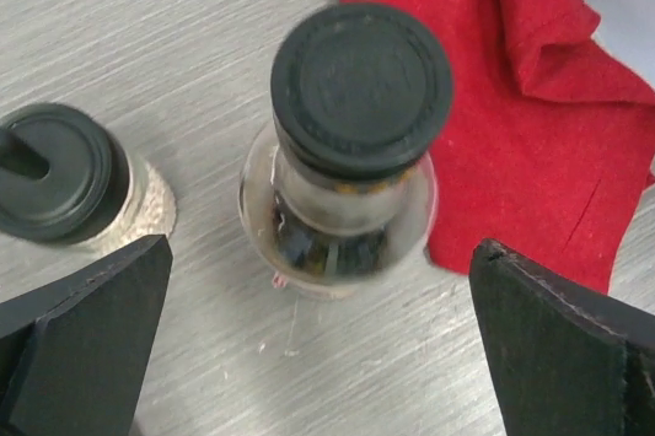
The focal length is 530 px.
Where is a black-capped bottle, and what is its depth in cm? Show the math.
Pixel: (65, 192)
Opposite edges: (60, 245), (85, 114)
Span in pixels = sqrt((85 - 60)^2 + (245 - 114)^2) = 133 px
Physical span: about 5.8 cm
Depth = focal length * physical span / span in pixels = 530 * 5.8 / 133 = 23.1 cm
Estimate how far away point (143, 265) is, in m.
0.131
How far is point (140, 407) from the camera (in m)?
0.308
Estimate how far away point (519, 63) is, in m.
0.297
